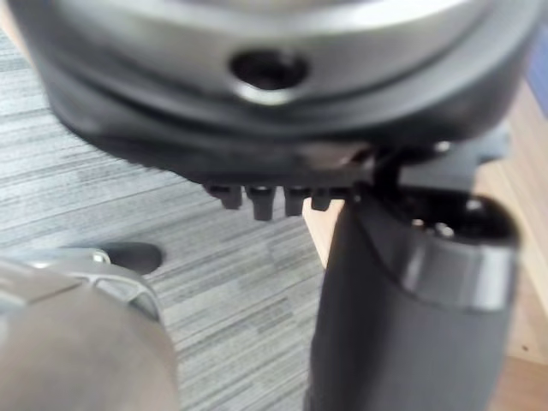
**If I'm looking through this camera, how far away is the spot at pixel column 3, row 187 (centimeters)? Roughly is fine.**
about 47 centimeters

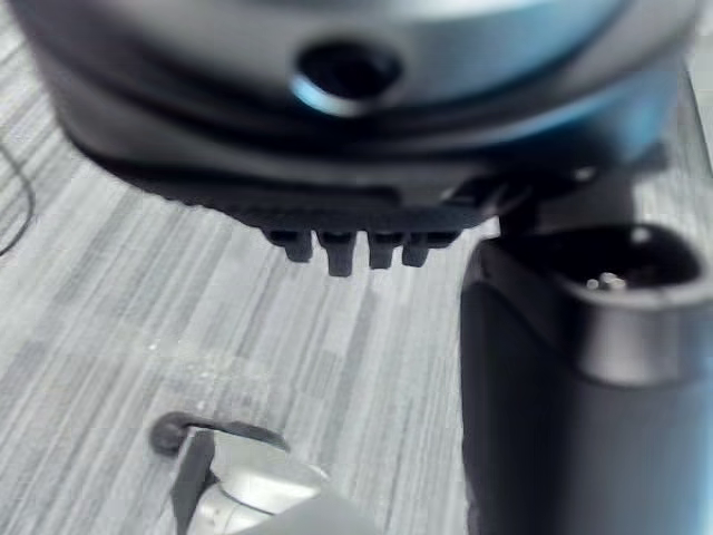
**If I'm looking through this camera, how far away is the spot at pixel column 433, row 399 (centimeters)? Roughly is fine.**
about 67 centimeters

